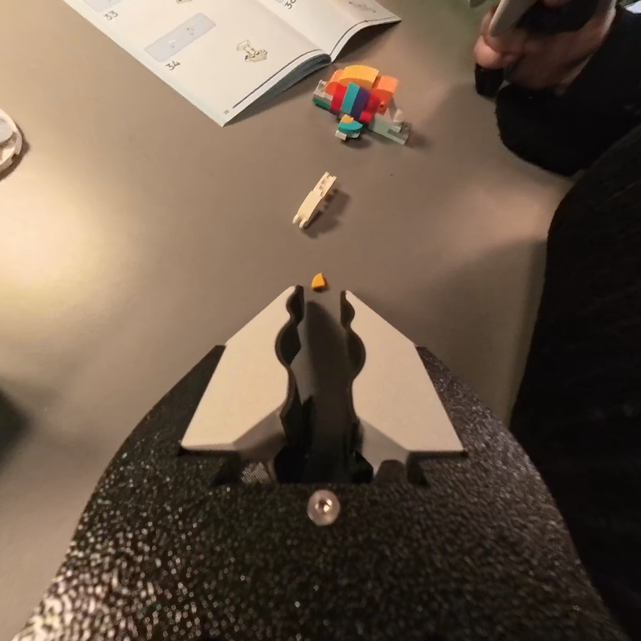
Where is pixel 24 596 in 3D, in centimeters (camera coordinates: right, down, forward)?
(-11.0, 10.2, 10.0)

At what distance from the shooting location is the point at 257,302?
15.3 centimetres

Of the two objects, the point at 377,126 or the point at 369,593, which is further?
the point at 377,126

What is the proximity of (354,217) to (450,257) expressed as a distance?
73 mm

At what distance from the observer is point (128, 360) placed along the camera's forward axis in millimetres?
132

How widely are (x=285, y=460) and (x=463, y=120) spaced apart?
1.017 ft

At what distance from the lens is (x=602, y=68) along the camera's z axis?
0.725 ft

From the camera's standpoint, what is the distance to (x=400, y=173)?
20.8 centimetres

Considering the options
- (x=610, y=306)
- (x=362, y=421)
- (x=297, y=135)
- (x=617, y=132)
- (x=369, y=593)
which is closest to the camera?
(x=369, y=593)

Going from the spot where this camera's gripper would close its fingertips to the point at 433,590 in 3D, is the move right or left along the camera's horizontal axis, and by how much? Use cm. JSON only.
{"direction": "right", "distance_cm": 1.7}

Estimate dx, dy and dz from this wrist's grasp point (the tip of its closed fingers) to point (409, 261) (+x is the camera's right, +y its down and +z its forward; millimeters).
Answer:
(60, -25, 30)

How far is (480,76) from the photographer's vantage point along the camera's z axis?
246 mm

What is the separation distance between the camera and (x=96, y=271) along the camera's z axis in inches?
5.59

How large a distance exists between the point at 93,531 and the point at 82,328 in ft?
0.384

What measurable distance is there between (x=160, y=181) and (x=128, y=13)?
154 millimetres

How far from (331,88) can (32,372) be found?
0.828 feet

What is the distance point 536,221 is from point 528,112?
11.1cm

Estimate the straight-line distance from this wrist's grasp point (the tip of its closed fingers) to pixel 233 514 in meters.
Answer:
0.116

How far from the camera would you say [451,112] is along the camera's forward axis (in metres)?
0.244

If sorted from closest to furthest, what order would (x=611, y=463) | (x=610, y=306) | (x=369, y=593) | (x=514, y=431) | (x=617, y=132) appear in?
1. (x=369, y=593)
2. (x=611, y=463)
3. (x=610, y=306)
4. (x=514, y=431)
5. (x=617, y=132)

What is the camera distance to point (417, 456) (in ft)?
0.206

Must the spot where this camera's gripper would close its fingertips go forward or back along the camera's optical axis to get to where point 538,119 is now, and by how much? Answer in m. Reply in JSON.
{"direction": "forward", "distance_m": 0.087}

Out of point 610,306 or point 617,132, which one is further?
point 617,132

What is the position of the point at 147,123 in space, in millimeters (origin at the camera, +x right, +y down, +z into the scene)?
(-115, -131, 178)

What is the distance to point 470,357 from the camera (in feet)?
0.549

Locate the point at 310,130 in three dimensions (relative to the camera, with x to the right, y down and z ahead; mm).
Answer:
(-7, -145, 204)
